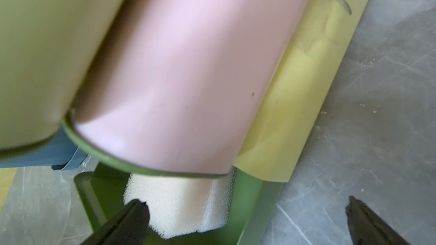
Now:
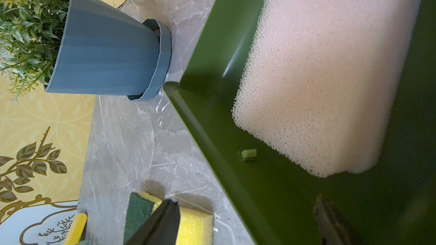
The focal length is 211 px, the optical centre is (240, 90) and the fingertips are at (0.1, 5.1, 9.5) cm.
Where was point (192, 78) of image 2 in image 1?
[103, 171]
